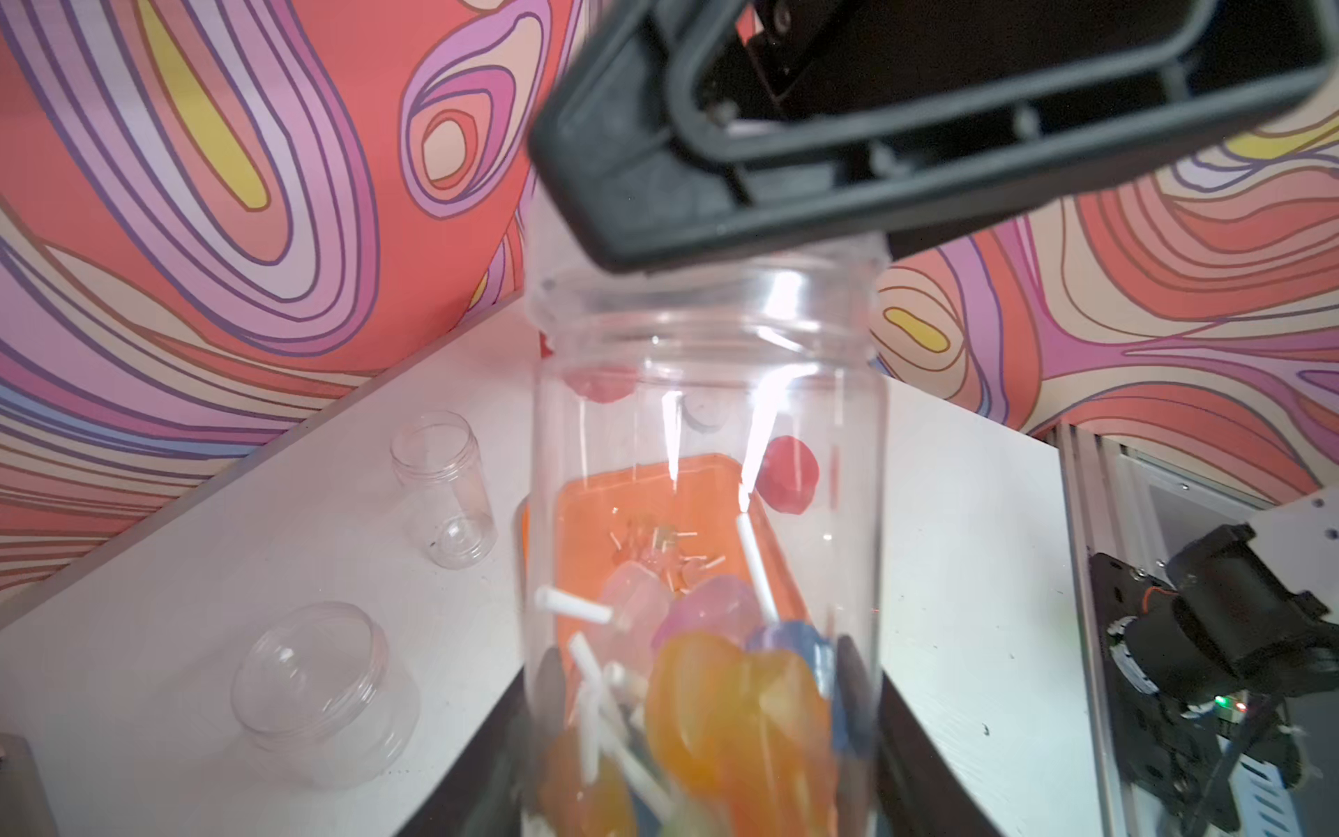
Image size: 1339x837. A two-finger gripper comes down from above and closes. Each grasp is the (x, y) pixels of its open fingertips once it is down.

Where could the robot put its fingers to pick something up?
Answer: [[377, 470], [504, 461]]

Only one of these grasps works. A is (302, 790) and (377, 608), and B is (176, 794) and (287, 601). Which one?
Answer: A

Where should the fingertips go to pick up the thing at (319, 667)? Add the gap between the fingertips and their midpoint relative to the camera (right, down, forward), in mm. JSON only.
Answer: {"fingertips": [[244, 774], [398, 620]], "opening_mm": 85, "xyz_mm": [-188, 143, 256]}

